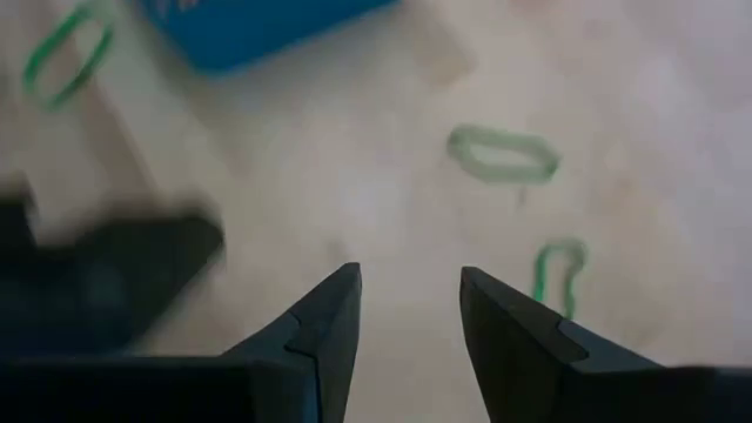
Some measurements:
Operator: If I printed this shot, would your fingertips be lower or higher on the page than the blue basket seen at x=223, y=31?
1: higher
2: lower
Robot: 2
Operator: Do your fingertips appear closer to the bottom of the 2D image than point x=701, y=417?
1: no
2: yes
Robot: 1
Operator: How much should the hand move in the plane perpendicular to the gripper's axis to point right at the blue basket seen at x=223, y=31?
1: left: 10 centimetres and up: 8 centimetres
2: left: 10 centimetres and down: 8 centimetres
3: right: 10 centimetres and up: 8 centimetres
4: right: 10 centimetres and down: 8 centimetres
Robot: 1
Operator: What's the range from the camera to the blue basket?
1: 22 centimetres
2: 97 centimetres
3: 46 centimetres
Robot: 1
